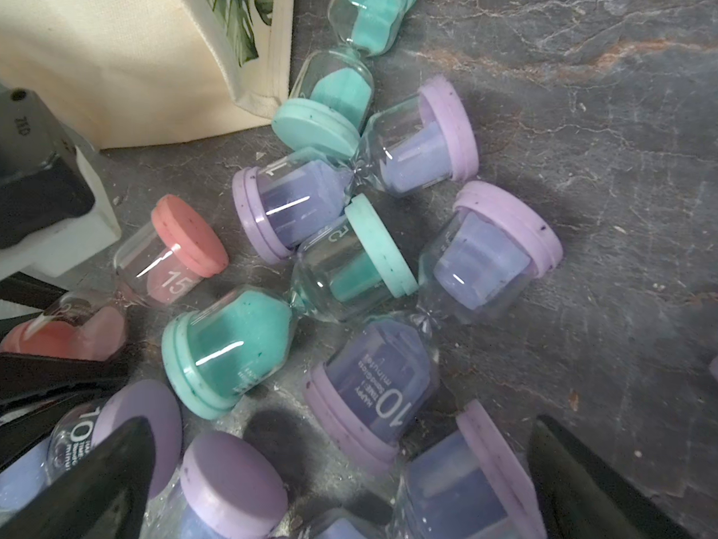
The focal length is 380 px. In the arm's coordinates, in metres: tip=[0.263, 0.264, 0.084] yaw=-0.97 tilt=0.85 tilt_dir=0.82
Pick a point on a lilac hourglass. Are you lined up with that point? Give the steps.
Lilac hourglass: pixel (373, 378)
Spot straight below the gripper: (370, 432)
Error right in the picture ≈ 0.001 m
Error up in the picture ≈ 0.016 m
Picture right, in the arm's axes = (cos(yaw), sin(yaw)) = (cos(-0.97), sin(-0.97)) = (0.565, -0.825)
Picture up, in the arm's axes = (-sin(yaw), cos(yaw)) = (0.825, 0.565)
Move = error right * picture right + error up * picture up = 0.001 * (0.565, -0.825) + 0.016 * (0.825, 0.565) = (0.014, 0.008) m
Goal = tip + move = (0.263, 0.264) + (0.014, 0.008) = (0.277, 0.272) m
Length of the move = sqrt(0.014^2 + 0.008^2) = 0.016 m
Lined up (within 0.02 m)? 0.016 < 0.02, so yes
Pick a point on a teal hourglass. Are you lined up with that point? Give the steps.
Teal hourglass: pixel (229, 347)
Spot straight below the gripper: (370, 432)
Error right in the picture ≈ -0.056 m
Error up in the picture ≈ 0.026 m
Picture right, in the arm's axes = (cos(yaw), sin(yaw)) = (cos(-0.97), sin(-0.97)) = (0.565, -0.825)
Picture up, in the arm's axes = (-sin(yaw), cos(yaw)) = (0.825, 0.565)
Move = error right * picture right + error up * picture up = -0.056 * (0.565, -0.825) + 0.026 * (0.825, 0.565) = (-0.010, 0.061) m
Goal = tip + move = (0.263, 0.264) + (-0.010, 0.061) = (0.253, 0.325) m
Length of the move = sqrt((-0.010)^2 + 0.061^2) = 0.062 m
Lined up (within 0.02 m)? 0.062 >= 0.02, so no
